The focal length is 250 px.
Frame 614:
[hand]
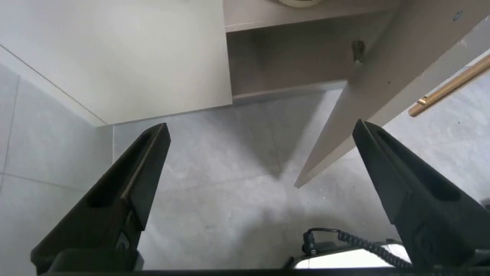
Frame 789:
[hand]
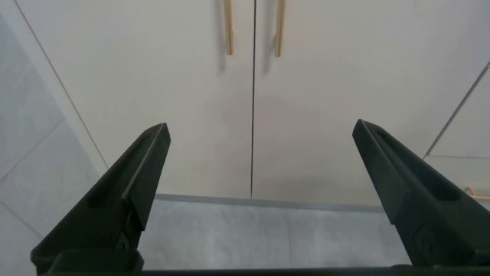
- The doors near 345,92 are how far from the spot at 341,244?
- The distance separating the spot at 341,244 and the doors near 345,92 is roughly 484 mm.
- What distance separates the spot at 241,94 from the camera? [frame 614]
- The spot at 241,94 sits 769 mm from the camera.
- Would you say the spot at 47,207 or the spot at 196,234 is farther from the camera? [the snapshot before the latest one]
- Comparing the spot at 196,234 and the spot at 47,207, the more distant object is the spot at 196,234.
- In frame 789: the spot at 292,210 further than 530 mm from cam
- Yep
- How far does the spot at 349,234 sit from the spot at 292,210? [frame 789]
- Going straight from the spot at 292,210 to the spot at 349,234 covers 182 mm.
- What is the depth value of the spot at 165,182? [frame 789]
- By my estimate, the spot at 165,182 is 684 mm from the camera.
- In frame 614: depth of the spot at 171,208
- By my estimate, the spot at 171,208 is 790 mm from the camera.
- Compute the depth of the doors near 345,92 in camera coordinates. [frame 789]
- By my estimate, the doors near 345,92 are 461 mm from the camera.
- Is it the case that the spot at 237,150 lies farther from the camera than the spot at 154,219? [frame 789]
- Nope
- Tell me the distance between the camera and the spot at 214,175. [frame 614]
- The spot at 214,175 appears at a camera distance of 823 mm.
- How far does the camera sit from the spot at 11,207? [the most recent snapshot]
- The camera is separated from the spot at 11,207 by 473 mm.
